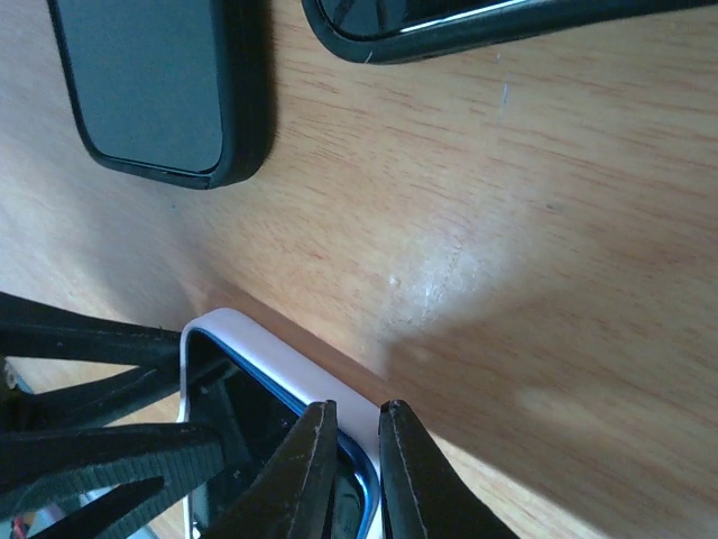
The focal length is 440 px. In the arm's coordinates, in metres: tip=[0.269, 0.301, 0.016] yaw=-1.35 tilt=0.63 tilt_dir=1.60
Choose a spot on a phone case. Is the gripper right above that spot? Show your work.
Phone case: pixel (238, 19)
Going straight down, the gripper lands at: (367, 415)
Gap right in the picture ≈ -0.029 m
Gap up in the picture ≈ 0.080 m
Picture right, in the arm's axes = (cos(yaw), sin(yaw)) = (cos(-1.35), sin(-1.35)) = (0.219, -0.976)
Picture up, in the arm's axes = (-sin(yaw), cos(yaw)) = (0.976, 0.219)
Move = gap right × picture right + gap up × picture up = -0.029 × (0.219, -0.976) + 0.080 × (0.976, 0.219) = (0.072, 0.046) m
Goal = tip + move = (0.269, 0.301) + (0.072, 0.046) = (0.341, 0.347) m
Length of the move = √(0.072² + 0.046²) = 0.085 m
Lined up (within 0.02 m)? 0.085 ≥ 0.02, so no
